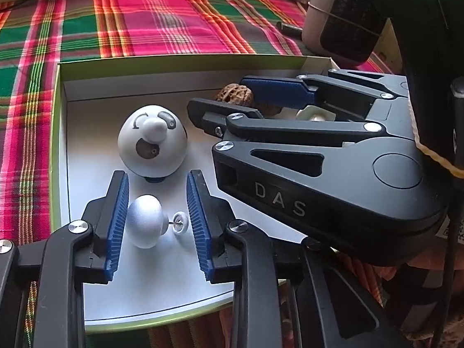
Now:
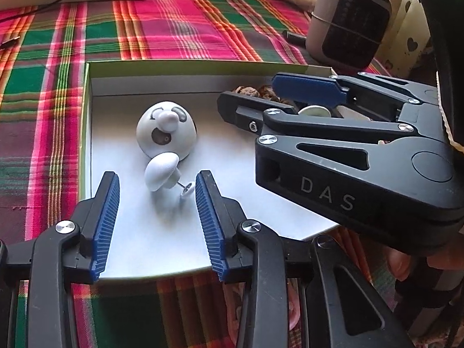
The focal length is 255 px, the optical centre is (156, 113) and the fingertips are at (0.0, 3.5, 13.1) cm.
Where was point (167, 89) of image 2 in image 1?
[151, 89]
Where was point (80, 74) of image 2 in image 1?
[54, 74]
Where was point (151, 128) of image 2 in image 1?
[135, 139]
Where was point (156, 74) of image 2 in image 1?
[138, 72]
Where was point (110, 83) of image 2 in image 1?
[87, 86]
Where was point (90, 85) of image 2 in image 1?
[63, 89]
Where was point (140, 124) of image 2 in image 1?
[122, 134]
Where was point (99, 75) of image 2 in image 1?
[74, 77]
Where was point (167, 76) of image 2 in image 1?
[150, 75]
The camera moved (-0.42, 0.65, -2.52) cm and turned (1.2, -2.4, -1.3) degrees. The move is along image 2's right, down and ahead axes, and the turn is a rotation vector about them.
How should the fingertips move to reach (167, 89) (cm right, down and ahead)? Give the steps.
Same point in image 1: (151, 89)
Lens distortion: small
With the camera's turn undone = (151, 89) rotated by (-1.2, 2.4, 1.3) degrees = (162, 94)
Parallax in x = 162 − 167 = -5 px, too small to triangulate
Estimated depth ≈ 21.0 cm
Right of the camera = (x − centre x) × depth ÷ focal length = (167 − 156) × 21.0 ÷ 255 = 0.9 cm
Down from the camera = (y − centre y) × depth ÷ focal length = (89 − 113) × 21.0 ÷ 255 = -2.0 cm
From the fingertips = (right, down, depth) − fingertips = (0.9, -2.0, 21.0) − (0.0, 3.5, 13.1) = (0.9, -5.5, 7.9) cm
Between the fingers? no
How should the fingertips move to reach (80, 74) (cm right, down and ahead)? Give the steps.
Same point in image 1: (54, 74)
Lens distortion: too large to triangulate
Estimated depth ≈ 22.3 cm
Right of the camera ≈ -6.9 cm
Down from the camera ≈ -3.6 cm
From the fingertips = (right, down, depth) − fingertips = (-6.9, -3.6, 22.3) − (0.0, 3.5, 13.1) = (-6.9, -7.1, 9.2) cm
Between the fingers? no
